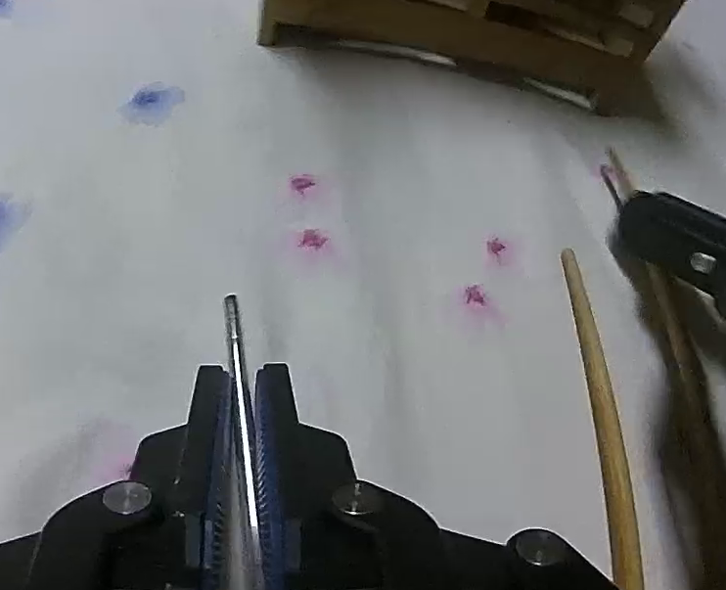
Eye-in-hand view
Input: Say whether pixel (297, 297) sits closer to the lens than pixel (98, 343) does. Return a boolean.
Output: false
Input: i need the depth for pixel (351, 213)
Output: ~6.2in
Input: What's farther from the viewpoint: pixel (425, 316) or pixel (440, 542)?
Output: pixel (425, 316)
